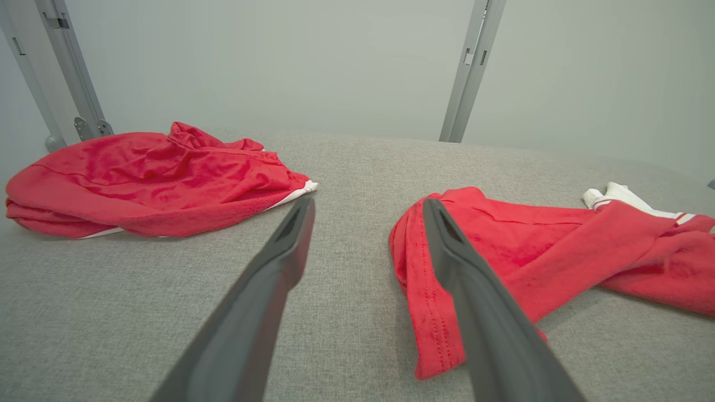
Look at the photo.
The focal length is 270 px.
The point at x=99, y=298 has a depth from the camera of 0.19 meters.
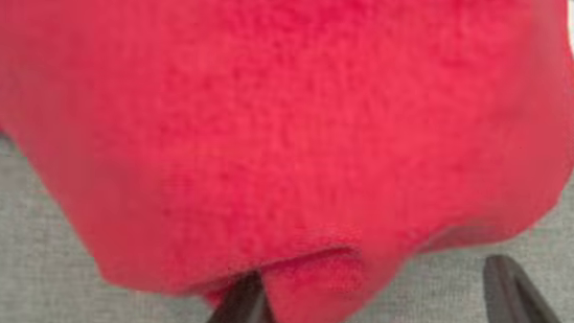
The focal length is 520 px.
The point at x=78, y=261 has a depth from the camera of 0.14 meters.
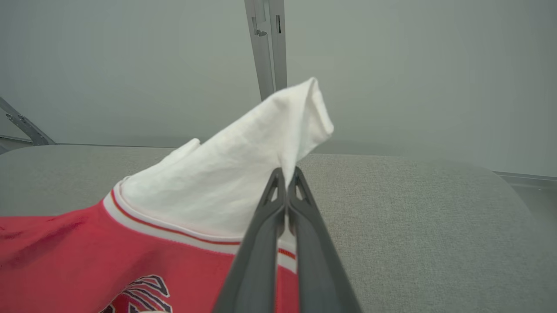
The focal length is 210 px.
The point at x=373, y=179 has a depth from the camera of 0.35 meters.
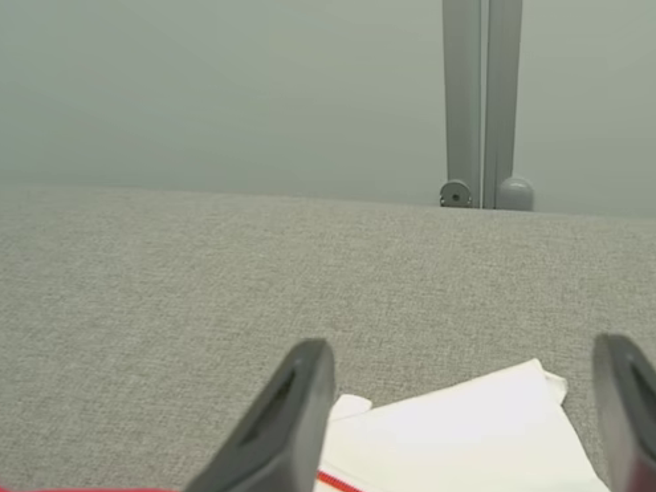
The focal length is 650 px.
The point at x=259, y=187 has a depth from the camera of 0.81 meters.
